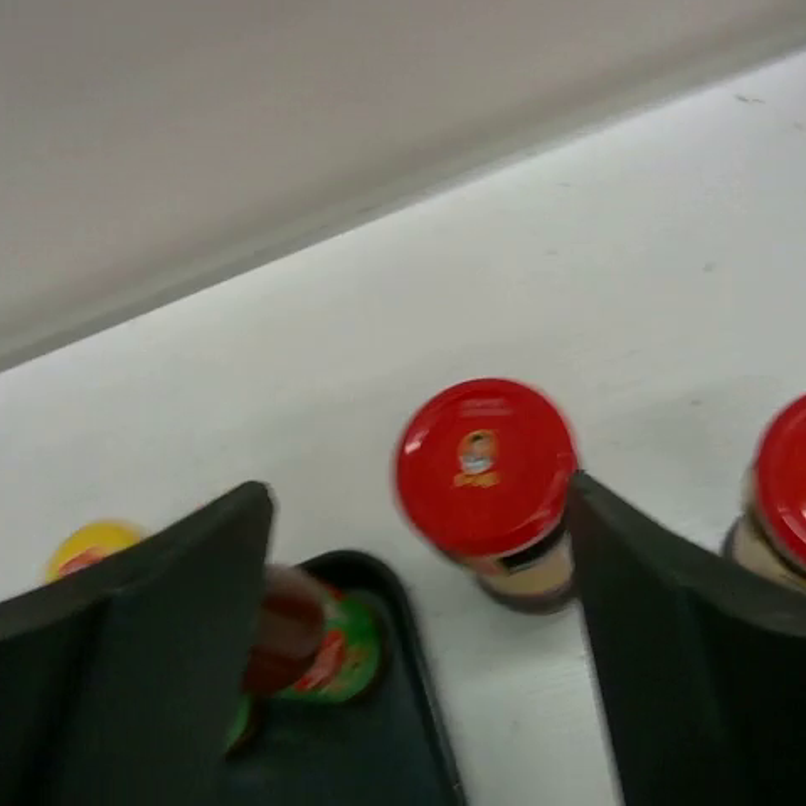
- Measured only along the gripper's pointing direction, how far away from the fingertips is the jar located at [487, 461]? Tell me briefly.
- Still 5.2 centimeters.
- Tell me if the tool tip is pointed at the jar located at [487, 461] with no more than 4 centimeters of miss. (yes/no)
- No
- What left-right shift would put the TCP in line with the tray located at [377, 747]? Answer in a sentence.
- That's 2.5 centimeters to the left.
